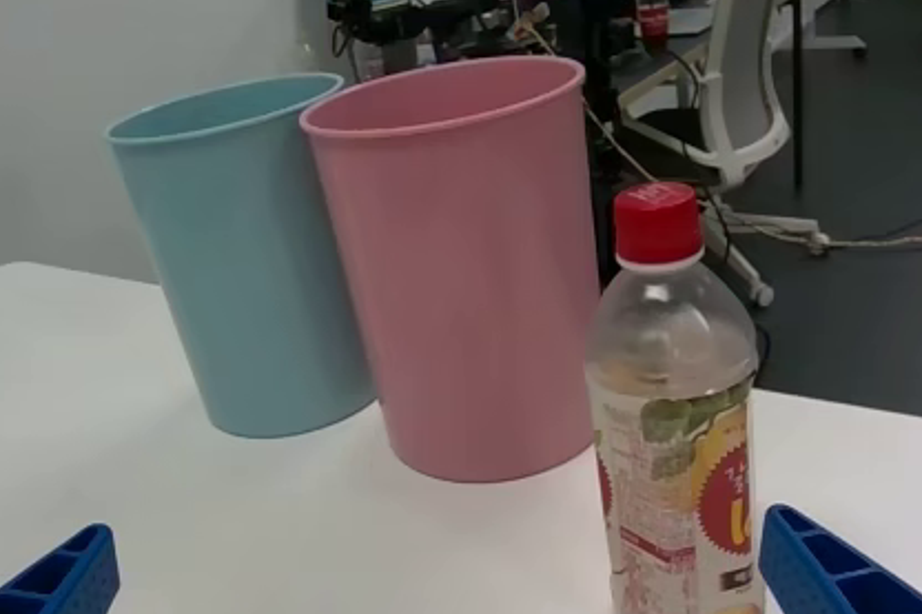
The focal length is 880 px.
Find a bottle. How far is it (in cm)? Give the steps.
Location: (677, 468)
Endpoints: (594, 430), (749, 425)
Apparent size = √((749 - 594)² + (430 - 425)²) = 155 px
True size ≈ 6.0 cm
Depth = focal length · true size / apparent size = 880 · 6.0 / 155 = 34.1 cm
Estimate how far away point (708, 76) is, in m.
2.177
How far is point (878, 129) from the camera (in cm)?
349.2
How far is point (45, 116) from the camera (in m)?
1.678
